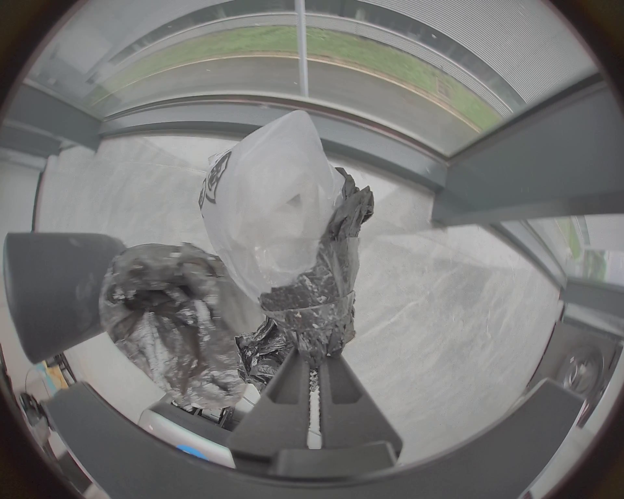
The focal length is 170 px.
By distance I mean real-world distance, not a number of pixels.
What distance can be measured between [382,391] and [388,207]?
550 millimetres

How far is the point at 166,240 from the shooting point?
38.6 centimetres

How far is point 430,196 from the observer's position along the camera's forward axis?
37.5cm

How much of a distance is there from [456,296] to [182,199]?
82.5 centimetres

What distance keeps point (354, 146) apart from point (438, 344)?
60.6cm

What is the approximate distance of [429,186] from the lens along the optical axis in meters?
0.36

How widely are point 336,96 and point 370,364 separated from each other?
0.66m

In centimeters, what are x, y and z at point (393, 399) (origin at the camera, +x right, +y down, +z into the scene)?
(27.4, 49.3, 41.6)

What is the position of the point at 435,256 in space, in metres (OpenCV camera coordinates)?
(0.333, 0.014, 0.391)

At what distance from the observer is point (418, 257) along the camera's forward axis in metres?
0.39

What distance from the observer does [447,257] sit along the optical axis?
39.2cm

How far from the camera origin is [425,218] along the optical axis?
38.2cm

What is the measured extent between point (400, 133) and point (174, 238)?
2.058ft

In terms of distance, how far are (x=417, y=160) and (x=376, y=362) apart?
0.54 m

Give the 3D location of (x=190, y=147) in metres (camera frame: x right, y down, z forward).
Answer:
(-0.335, -0.288, 0.364)

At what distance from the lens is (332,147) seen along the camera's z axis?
13.75 inches

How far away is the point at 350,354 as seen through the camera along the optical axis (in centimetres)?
40.7

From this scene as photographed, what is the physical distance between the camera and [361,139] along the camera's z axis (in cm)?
32.3
